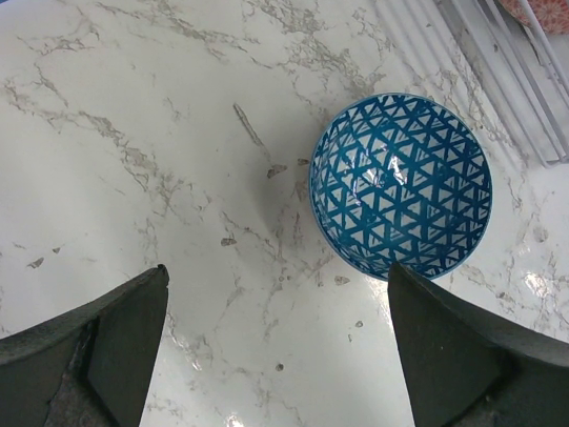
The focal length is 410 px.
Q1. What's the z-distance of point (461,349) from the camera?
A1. 88 mm

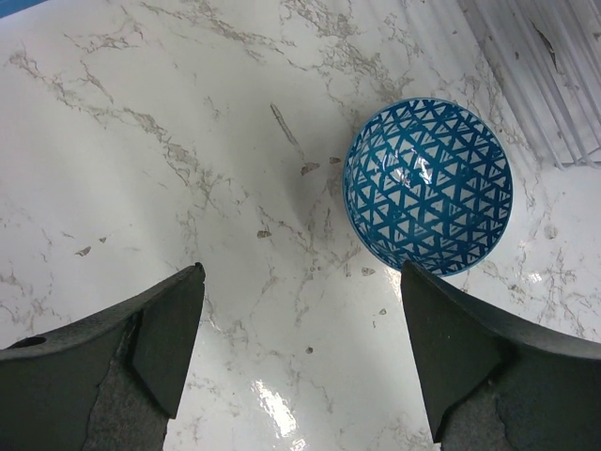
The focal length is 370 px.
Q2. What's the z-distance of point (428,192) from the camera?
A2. 284 mm

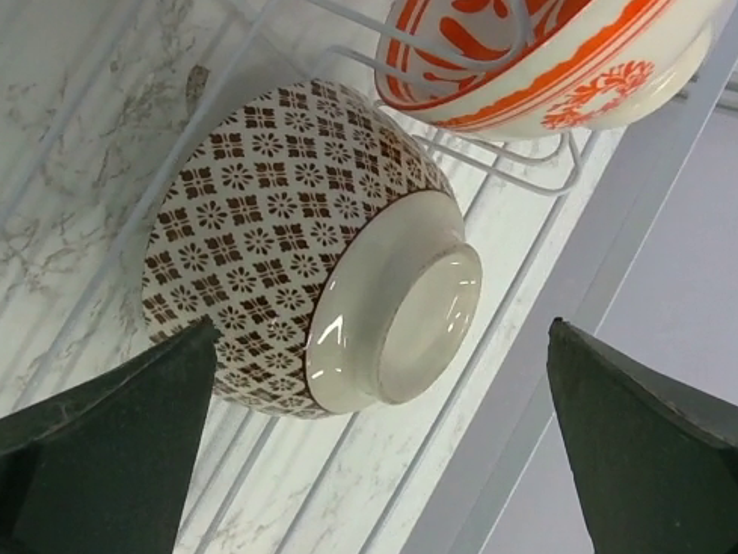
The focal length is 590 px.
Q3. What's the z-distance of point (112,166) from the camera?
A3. 173 mm

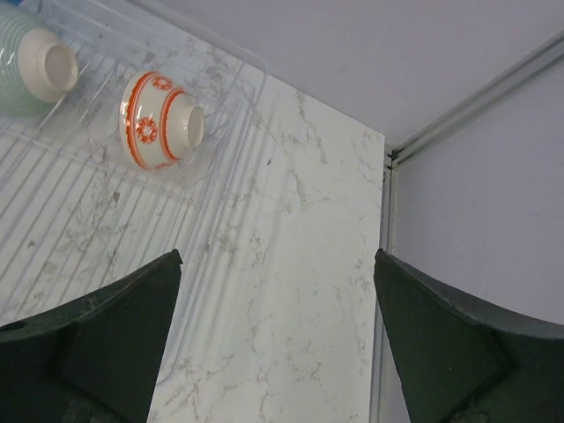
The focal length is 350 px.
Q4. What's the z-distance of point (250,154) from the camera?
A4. 534 mm

